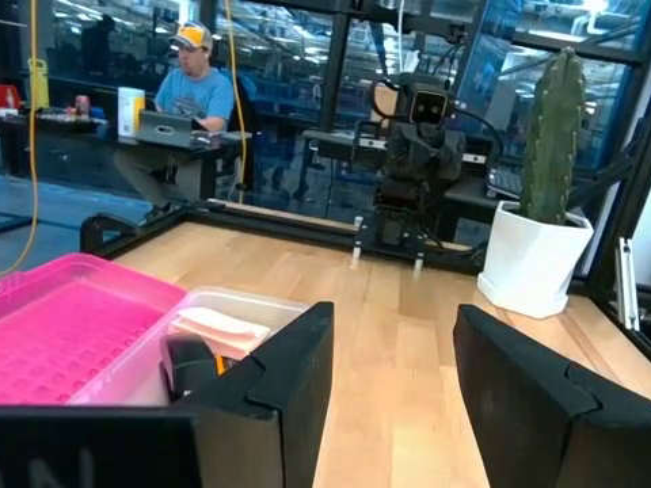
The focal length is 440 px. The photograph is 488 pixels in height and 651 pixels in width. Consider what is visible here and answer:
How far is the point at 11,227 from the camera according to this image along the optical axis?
336.9 centimetres

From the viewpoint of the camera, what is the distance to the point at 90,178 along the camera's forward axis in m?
3.801

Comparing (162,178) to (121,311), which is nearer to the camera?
(121,311)

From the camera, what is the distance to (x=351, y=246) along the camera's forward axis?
0.796 metres

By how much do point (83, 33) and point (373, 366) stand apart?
3.789 metres

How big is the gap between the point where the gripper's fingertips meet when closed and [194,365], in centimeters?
24.5

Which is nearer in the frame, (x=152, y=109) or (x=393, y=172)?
(x=393, y=172)

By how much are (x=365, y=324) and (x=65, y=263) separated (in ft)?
1.180

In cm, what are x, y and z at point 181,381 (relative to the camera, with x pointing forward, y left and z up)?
(31.1, 10.0, -9.6)

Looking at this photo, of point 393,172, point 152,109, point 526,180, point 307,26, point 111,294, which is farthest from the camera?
point 307,26

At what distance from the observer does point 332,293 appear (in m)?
0.622

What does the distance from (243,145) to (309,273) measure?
228.1 centimetres

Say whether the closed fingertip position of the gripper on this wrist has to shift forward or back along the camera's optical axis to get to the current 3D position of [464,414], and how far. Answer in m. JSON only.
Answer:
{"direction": "forward", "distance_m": 0.297}

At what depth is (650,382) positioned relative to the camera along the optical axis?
1.650 ft

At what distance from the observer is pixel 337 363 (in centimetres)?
45.8

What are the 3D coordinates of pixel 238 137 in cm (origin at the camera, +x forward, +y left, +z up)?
(272.0, 52.5, 64.7)

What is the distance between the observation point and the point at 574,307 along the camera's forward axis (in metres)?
0.704

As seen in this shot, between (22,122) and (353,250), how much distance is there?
222.1cm

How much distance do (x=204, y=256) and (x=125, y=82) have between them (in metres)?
3.294

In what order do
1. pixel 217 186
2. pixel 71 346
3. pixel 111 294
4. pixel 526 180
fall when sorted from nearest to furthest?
pixel 71 346, pixel 111 294, pixel 526 180, pixel 217 186

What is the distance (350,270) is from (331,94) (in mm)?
821

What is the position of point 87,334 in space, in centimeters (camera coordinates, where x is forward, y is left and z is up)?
(44.1, 23.1, -8.8)

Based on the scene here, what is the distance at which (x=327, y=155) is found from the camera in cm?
131.0

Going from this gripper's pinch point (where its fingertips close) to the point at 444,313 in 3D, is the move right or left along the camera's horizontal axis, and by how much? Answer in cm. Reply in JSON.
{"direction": "right", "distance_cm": 15.0}

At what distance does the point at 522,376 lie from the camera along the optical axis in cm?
6.6

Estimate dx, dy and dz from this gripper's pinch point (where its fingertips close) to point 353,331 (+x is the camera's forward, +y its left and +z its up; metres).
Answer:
(0.419, -0.016, -0.085)

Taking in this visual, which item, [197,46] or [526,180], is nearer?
[526,180]
